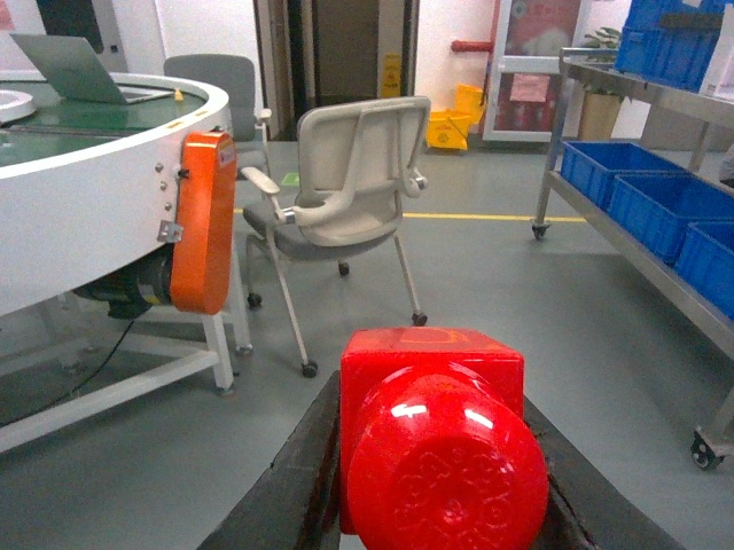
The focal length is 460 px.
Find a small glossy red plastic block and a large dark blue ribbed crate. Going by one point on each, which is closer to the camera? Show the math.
Small glossy red plastic block: at (444, 463), depth ≈ 6.1 cm
Large dark blue ribbed crate: at (704, 264), depth ≈ 132.8 cm
Comparison: 6.1 < 132.8
Answer: small glossy red plastic block
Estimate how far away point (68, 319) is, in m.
1.512
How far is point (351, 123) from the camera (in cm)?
120.3
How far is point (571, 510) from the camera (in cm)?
6.3
